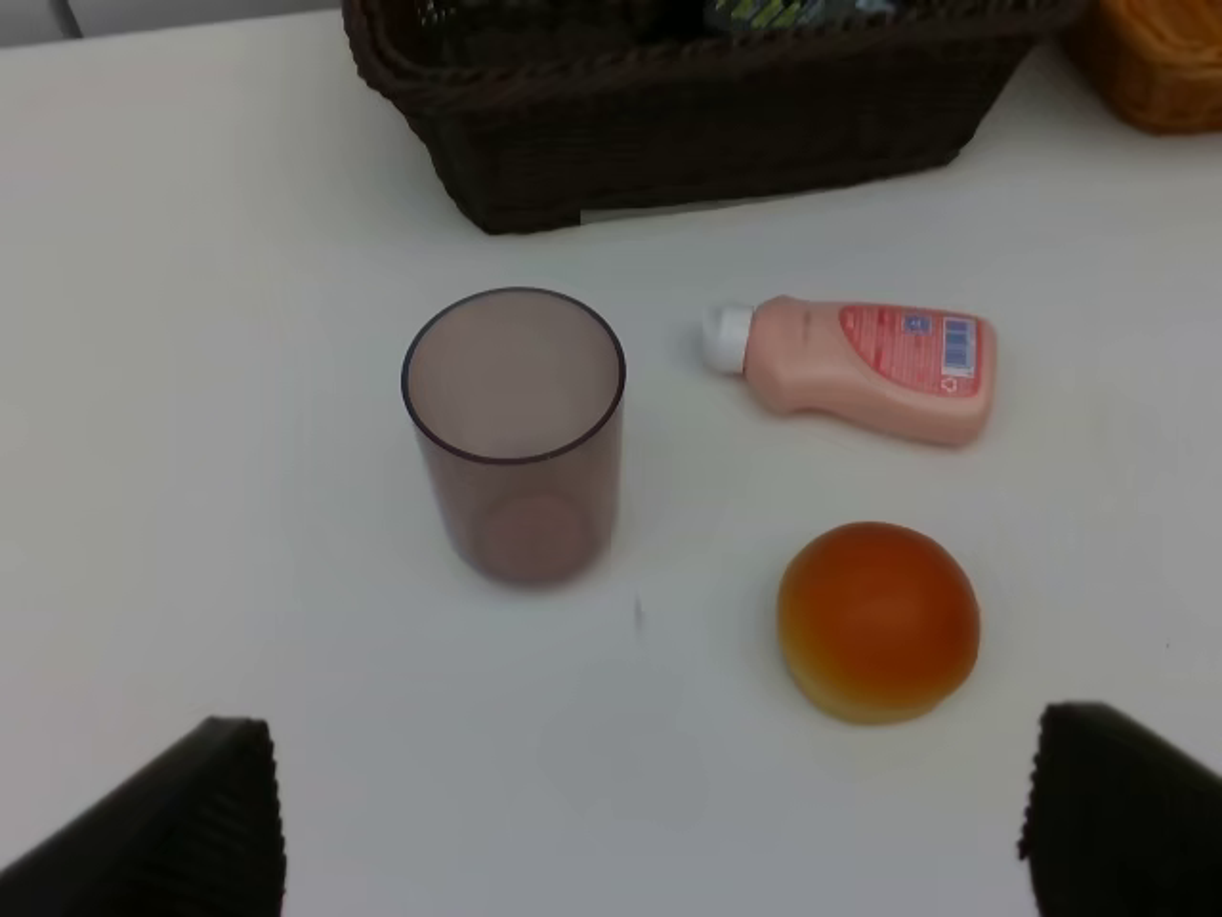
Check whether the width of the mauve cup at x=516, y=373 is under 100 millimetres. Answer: Yes.
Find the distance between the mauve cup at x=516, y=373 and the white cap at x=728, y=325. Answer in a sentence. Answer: distance from the mauve cup at x=516, y=373 to the white cap at x=728, y=325 is roughly 11.2 centimetres
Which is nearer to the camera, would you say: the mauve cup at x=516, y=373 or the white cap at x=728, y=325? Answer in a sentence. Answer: Comparing the mauve cup at x=516, y=373 with the white cap at x=728, y=325, the nearer to the camera is the mauve cup.
